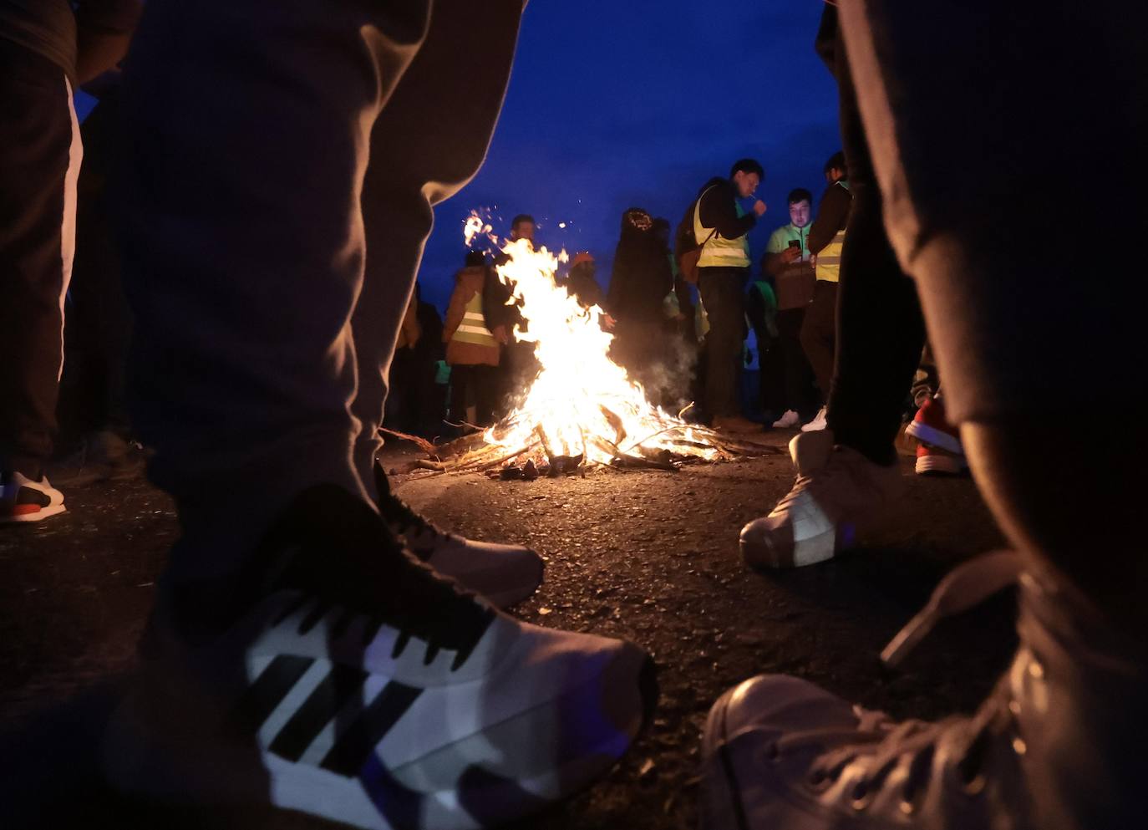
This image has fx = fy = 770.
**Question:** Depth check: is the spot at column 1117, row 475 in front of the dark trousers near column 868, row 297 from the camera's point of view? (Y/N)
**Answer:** Y

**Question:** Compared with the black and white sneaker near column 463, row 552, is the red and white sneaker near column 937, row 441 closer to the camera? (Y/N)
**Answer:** N

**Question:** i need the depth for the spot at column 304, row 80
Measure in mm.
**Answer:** It's about 570 millimeters away.

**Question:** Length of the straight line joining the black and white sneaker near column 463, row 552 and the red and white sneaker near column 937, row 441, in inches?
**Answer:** About 44.0 inches, straight-line.

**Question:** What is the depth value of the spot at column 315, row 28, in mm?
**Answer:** 570 millimeters from the camera.

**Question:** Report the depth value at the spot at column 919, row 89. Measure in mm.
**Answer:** About 442 millimeters.

